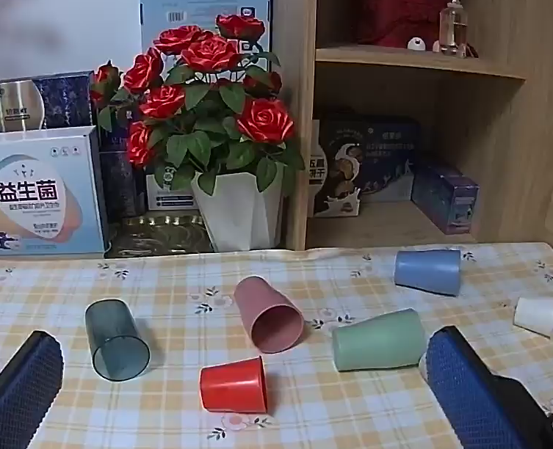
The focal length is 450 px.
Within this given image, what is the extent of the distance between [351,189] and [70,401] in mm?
723

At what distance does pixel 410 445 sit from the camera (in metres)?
0.437

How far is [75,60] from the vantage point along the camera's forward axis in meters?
0.920

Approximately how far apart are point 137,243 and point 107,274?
0.167m

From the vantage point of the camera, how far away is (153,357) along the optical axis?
21.66 inches

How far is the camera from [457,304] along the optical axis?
68.1 centimetres

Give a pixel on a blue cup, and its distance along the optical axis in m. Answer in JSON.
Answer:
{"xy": [429, 271], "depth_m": 0.682}

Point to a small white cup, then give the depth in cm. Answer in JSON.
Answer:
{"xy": [537, 315], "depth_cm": 58.4}

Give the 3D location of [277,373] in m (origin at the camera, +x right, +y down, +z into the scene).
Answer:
(0.003, 0.185, 0.541)

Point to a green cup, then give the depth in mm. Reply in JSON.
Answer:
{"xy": [379, 340], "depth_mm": 522}

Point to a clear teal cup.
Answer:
(114, 340)

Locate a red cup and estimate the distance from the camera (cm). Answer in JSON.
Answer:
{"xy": [234, 384], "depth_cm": 45.4}

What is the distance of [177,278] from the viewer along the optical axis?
0.720 m

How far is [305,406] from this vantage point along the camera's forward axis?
491 mm

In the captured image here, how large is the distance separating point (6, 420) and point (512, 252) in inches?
36.12

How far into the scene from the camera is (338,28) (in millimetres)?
944

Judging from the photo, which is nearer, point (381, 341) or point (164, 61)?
point (381, 341)

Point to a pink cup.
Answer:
[269,315]

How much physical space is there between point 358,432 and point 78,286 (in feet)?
1.585

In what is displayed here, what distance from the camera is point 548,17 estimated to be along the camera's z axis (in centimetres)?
66.5

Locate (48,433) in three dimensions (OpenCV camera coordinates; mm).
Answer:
(-246, 235, 416)

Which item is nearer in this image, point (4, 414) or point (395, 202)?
point (4, 414)
